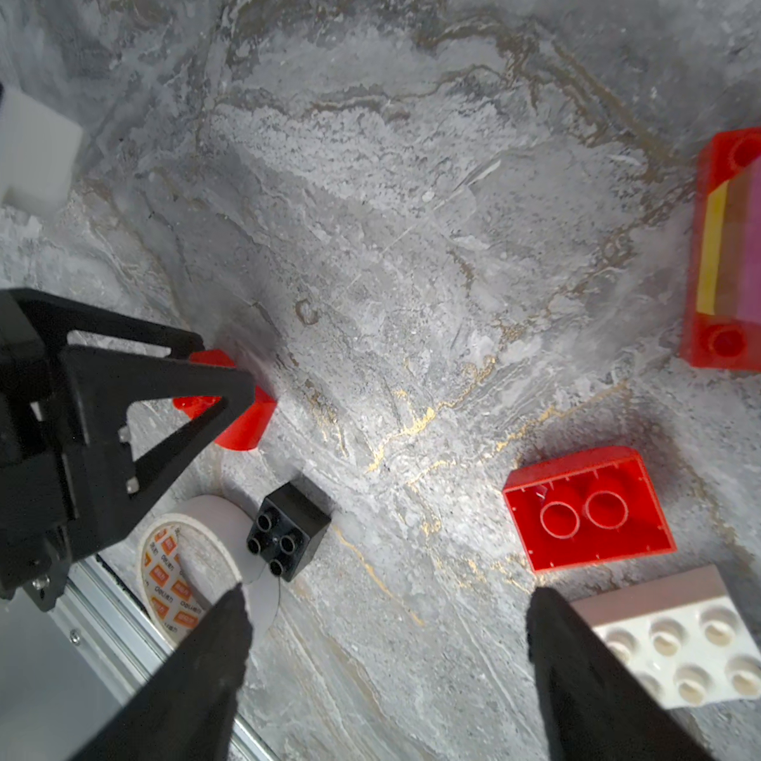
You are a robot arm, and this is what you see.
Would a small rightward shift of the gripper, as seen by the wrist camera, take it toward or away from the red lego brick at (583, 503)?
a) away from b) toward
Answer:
b
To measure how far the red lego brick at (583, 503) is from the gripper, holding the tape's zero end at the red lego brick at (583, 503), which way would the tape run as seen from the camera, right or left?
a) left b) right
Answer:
a
